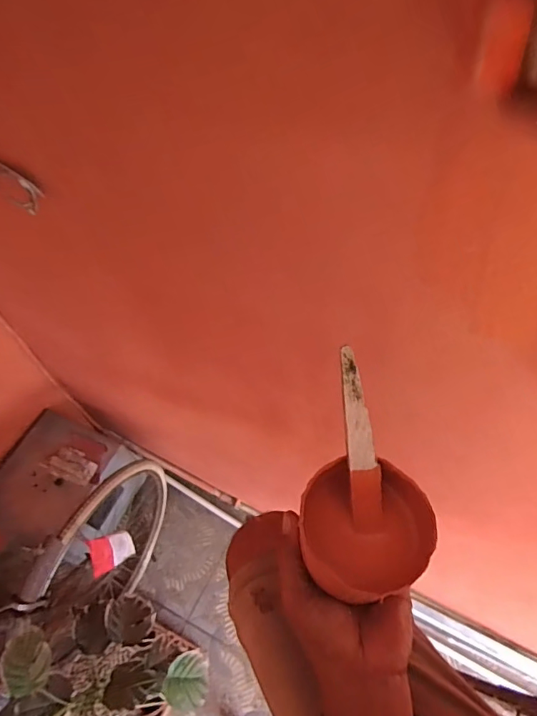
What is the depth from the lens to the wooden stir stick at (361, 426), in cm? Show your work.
Edges: (350, 347), (366, 530)
Actual size parallel to the image plane ≈ 12.2 cm
Apparent size = √((366 − 350)² + (530 − 347)²) = 184 px
Focal length ≈ 470 px
Distance = focal length × actual size / apparent size = 470 × 12.2 / 184 = 31.2 cm
